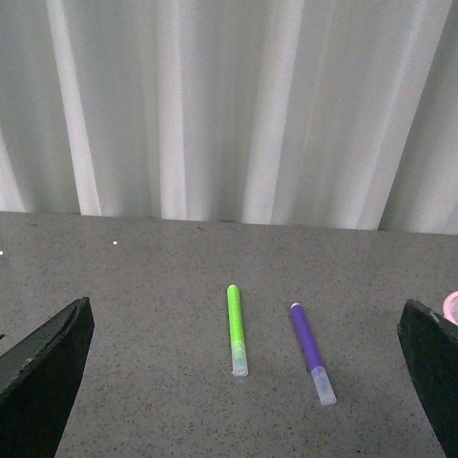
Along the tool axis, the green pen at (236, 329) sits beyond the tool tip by 25.3 cm.
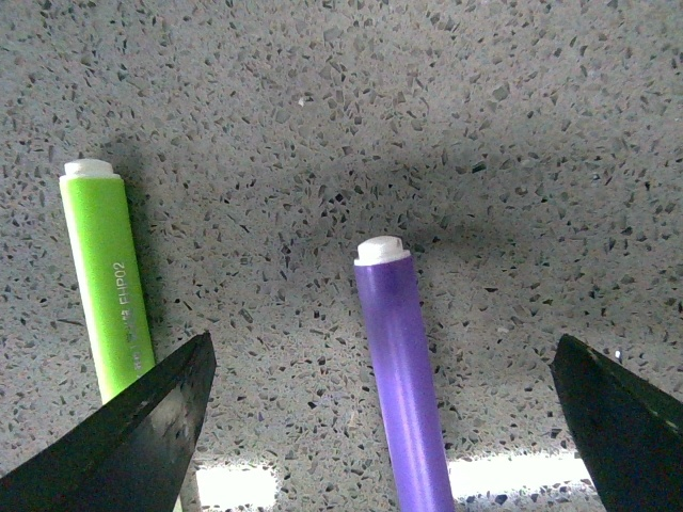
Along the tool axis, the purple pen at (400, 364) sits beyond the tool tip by 0.6 cm.
